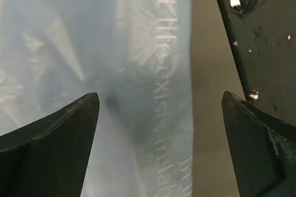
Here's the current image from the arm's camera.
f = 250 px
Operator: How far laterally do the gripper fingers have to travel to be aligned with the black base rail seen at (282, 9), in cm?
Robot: 7.4 to the right
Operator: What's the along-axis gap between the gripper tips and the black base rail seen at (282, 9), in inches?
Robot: 1.7
